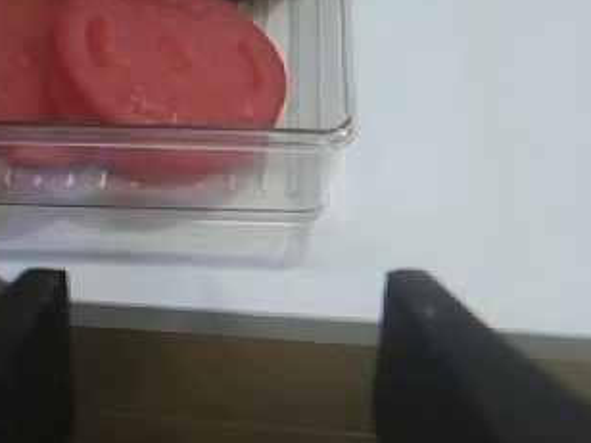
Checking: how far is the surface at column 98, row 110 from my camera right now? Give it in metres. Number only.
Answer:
0.290
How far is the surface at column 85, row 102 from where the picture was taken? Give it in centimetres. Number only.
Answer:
29.1
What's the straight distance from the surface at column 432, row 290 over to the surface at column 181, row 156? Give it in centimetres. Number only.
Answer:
17.8
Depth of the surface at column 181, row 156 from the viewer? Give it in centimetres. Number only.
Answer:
28.0
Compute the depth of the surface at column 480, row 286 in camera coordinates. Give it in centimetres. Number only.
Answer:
30.6
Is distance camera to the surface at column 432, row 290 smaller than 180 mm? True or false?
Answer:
true
